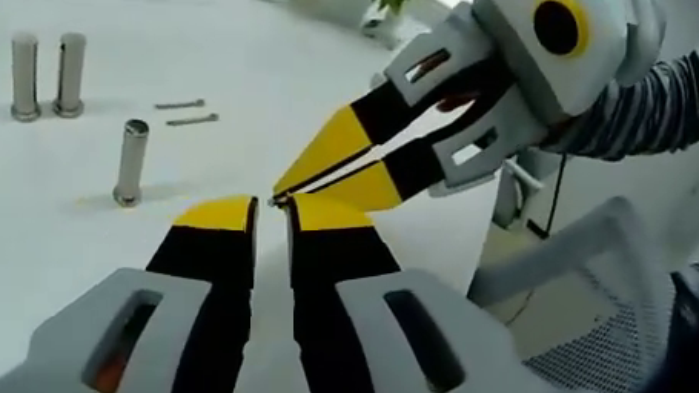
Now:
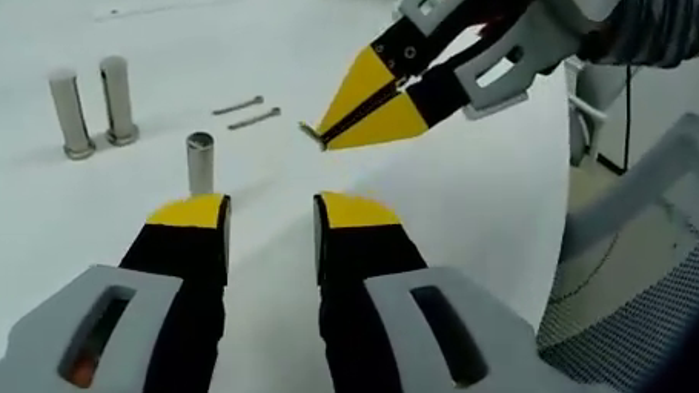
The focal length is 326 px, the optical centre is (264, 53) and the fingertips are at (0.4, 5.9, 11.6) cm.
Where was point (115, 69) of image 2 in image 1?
[75, 45]
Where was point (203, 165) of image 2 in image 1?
[136, 151]
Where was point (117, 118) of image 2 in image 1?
[66, 91]
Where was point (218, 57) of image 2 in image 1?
[173, 54]
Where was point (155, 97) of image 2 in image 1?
[106, 79]
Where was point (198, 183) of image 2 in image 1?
[127, 168]
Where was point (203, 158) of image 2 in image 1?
[137, 145]
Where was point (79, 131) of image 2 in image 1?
[29, 94]
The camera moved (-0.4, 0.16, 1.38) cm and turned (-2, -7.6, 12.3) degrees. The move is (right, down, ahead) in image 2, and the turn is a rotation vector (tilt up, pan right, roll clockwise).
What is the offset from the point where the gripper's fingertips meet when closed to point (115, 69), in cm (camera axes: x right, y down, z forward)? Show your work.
Match in image 1: (75, 45)
Lens distortion: too large to triangulate
Depth ~ 20.3 cm
Right of the camera ~ -10.0 cm
Down from the camera ~ 1.1 cm
Offset = (right, down, depth) - fingertips = (-10.0, 1.1, 20.3) - (0.4, 5.9, 11.6) = (-10.4, -4.8, 8.7) cm
Would closing now pinch that exact spot? no
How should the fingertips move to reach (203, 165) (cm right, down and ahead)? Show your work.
Match in image 1: (136, 151)
Lens distortion: too large to triangulate
Depth ~ 15.7 cm
Right of the camera ~ -3.1 cm
Down from the camera ~ 5.7 cm
Offset = (right, down, depth) - fingertips = (-3.1, 5.7, 15.7) - (0.4, 5.9, 11.6) = (-3.5, -0.2, 4.1) cm
Would closing now pinch that exact spot? no
